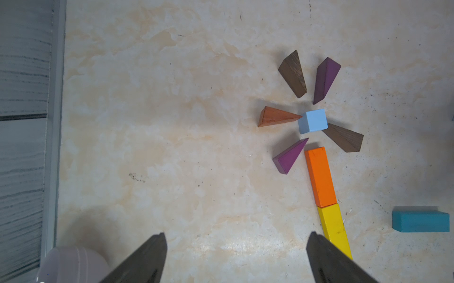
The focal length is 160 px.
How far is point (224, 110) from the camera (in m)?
0.261
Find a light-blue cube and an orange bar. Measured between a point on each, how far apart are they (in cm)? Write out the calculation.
Light-blue cube: pixel (314, 121), depth: about 24.1 cm
Orange bar: pixel (320, 176), depth: about 25.5 cm
Difference in the image plane: about 8.1 cm
Depth difference = 25.5 - 24.1 = 1.4 cm
Total distance = sqrt(difference in the image plane^2 + depth difference^2) = sqrt(8.1^2 + 1.4^2) = 8.2 cm
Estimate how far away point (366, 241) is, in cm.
27.0
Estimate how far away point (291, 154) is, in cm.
24.1
